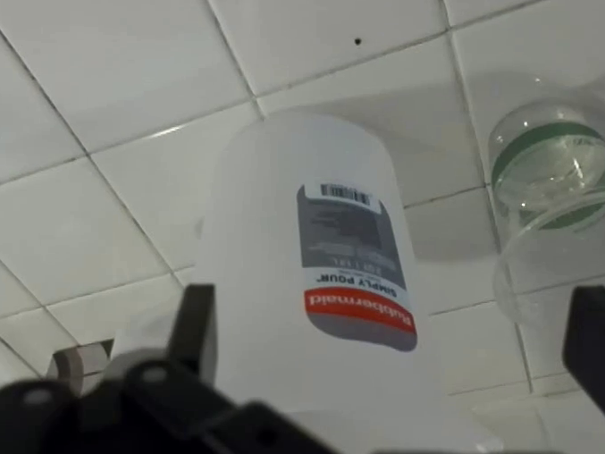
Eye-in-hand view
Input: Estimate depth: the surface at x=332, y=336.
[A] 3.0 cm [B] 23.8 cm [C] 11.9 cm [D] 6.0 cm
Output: B
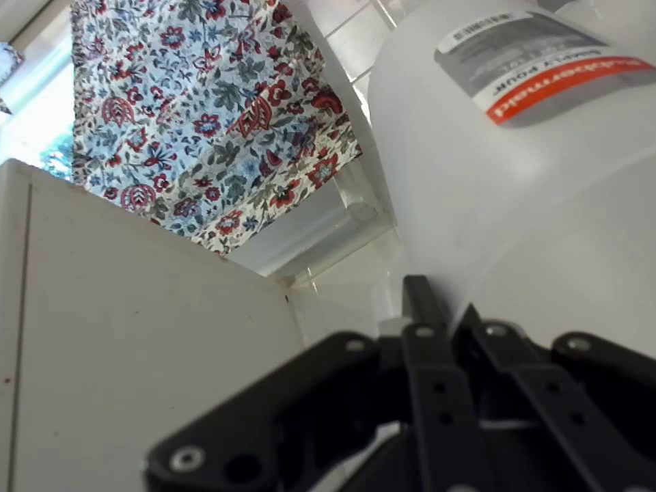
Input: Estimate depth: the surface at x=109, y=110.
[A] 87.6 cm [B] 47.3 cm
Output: A
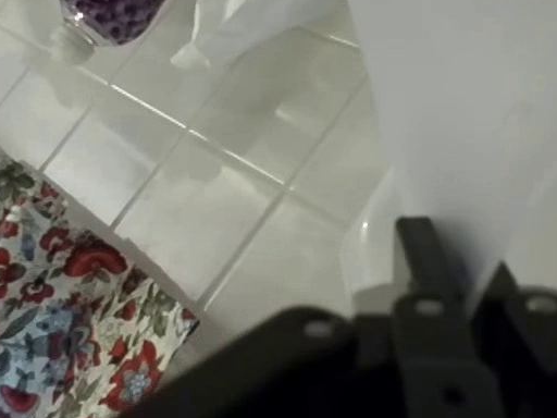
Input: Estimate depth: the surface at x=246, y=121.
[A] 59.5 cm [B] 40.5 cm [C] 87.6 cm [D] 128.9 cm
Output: A
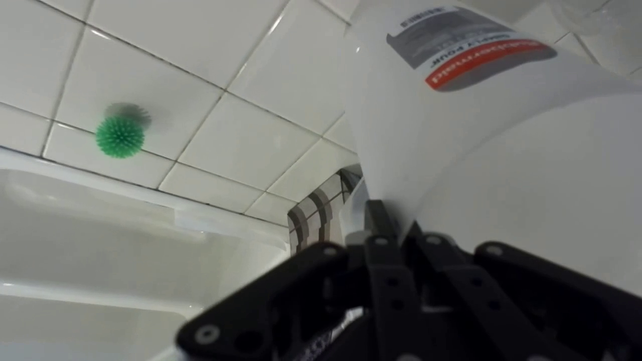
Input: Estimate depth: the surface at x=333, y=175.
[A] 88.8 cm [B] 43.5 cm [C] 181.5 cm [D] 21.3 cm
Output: B
